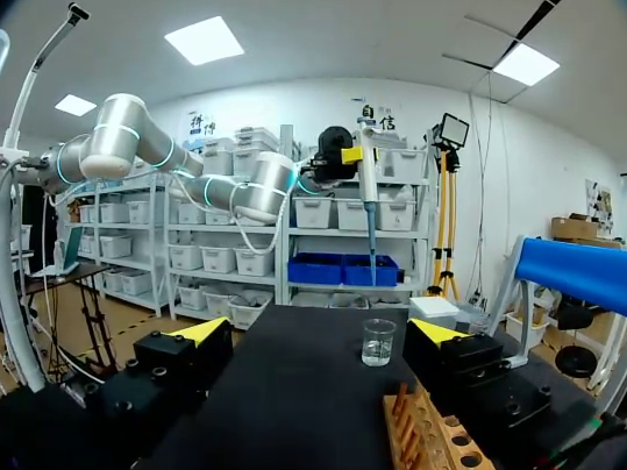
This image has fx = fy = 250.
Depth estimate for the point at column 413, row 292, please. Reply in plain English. The camera is 2.22 m from the point at column 413, row 292.
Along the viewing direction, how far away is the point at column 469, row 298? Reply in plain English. 2.26 m from the camera.
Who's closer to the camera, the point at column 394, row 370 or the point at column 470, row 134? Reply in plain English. Closer: the point at column 394, row 370
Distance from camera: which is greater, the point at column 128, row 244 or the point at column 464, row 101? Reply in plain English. It's the point at column 128, row 244.
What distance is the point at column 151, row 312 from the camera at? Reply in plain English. It's 2.16 m away.
